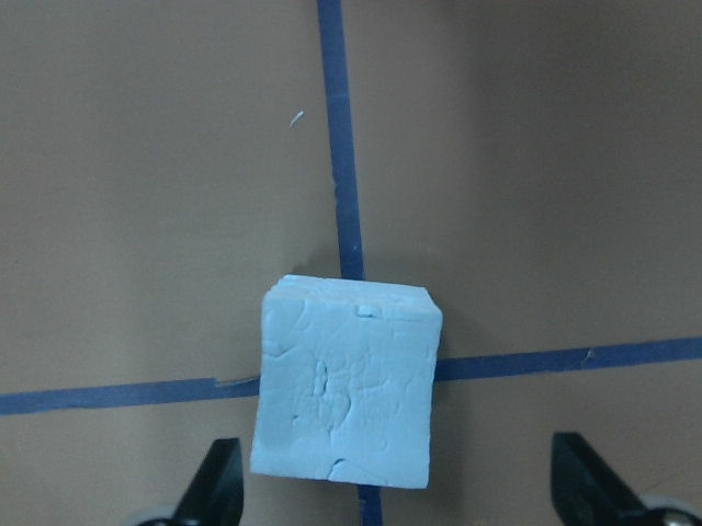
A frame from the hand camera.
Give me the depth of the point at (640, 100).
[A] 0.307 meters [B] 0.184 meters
B
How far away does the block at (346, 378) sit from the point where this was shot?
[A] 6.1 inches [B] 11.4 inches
A
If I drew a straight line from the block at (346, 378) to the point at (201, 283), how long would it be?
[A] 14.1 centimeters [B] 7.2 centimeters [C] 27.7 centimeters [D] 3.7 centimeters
B
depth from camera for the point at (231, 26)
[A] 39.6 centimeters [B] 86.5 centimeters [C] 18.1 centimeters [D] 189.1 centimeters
C
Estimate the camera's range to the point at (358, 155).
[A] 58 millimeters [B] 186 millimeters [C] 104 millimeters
B
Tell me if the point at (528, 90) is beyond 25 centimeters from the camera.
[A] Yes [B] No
B
